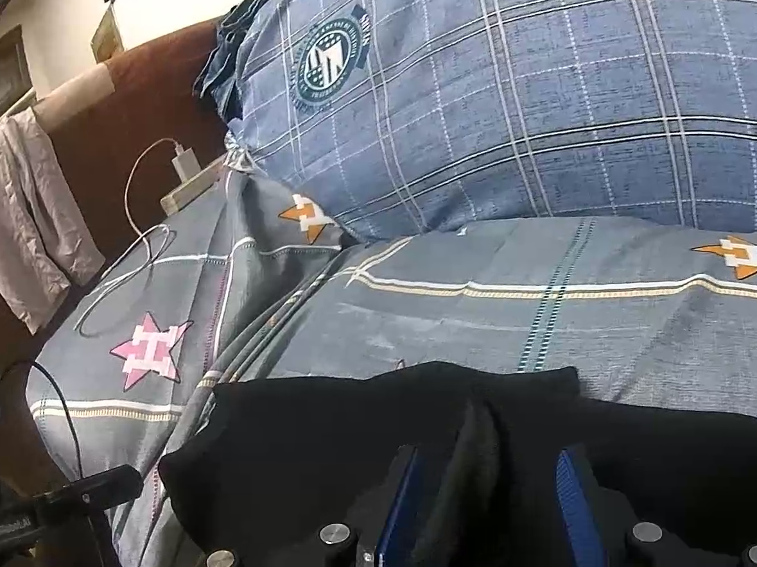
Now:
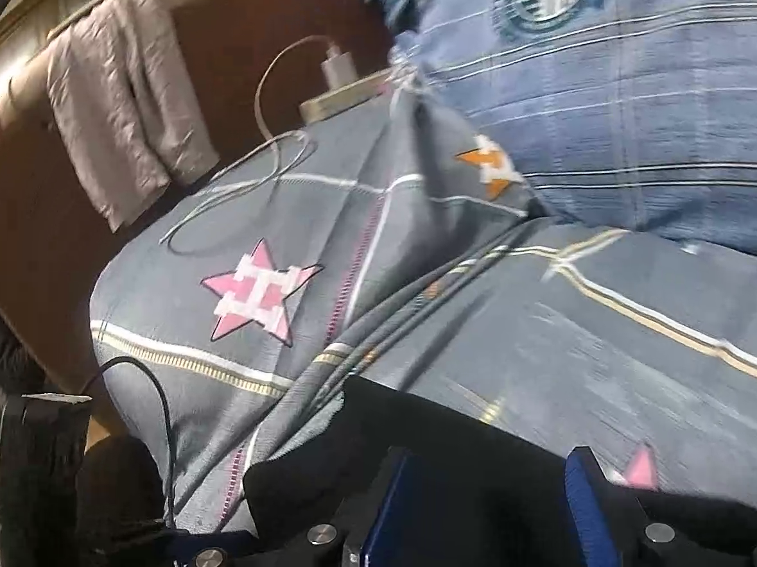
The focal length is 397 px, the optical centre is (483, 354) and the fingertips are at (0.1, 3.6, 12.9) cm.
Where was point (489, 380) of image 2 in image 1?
[304, 361]
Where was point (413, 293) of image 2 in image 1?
[259, 325]
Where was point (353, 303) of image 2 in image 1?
[217, 342]
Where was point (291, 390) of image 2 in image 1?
[184, 413]
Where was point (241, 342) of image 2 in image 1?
[145, 388]
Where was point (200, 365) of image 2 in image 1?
[119, 411]
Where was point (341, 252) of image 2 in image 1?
[204, 308]
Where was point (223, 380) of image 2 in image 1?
[136, 417]
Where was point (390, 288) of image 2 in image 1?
[241, 325]
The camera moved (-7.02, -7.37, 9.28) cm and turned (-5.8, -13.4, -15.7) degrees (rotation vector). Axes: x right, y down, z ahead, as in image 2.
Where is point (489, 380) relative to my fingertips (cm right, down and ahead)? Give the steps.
In image 1: (304, 361)
Lens distortion: small
Corrected for the turn = (304, 361) rotated by (5.8, 13.4, 15.7) degrees = (414, 288)
Disparity in y = 288 − 380 = -92 px
Pixels from centre = 288 − 354 = -66 px
Depth = (focal length × move down − pixels from centre × move ahead) ÷ disparity = (397 × (-7.37) − (-66) × 9.28) ÷ (-92) = (-2925.89 − (-612.48)) ÷ (-92) = -2313.41 ÷ (-92) = 25.1 cm
Right of the camera = (x − centre x) × depth ÷ focal length = (489 − 483) × 25.1 ÷ 397 = 0.4 cm
Down from the camera = (y − centre y) × depth ÷ focal length = (380 − 354) × 25.1 ÷ 397 = 1.6 cm
Offset = (right, down, depth) − fingertips = (0.4, 1.6, 25.1) − (0.1, 3.6, 12.9) = (0.3, -2.0, 12.2) cm
Between the fingers? no
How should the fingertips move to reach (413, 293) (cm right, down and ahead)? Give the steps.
In image 1: (259, 325)
Lens distortion: too large to triangulate
Depth ≈ 33.0 cm
Right of the camera ≈ -5.9 cm
Down from the camera ≈ -5.2 cm
Offset = (right, down, depth) − fingertips = (-5.9, -5.2, 33.0) − (0.1, 3.6, 12.9) = (-6.0, -8.8, 20.1) cm
Between the fingers? no
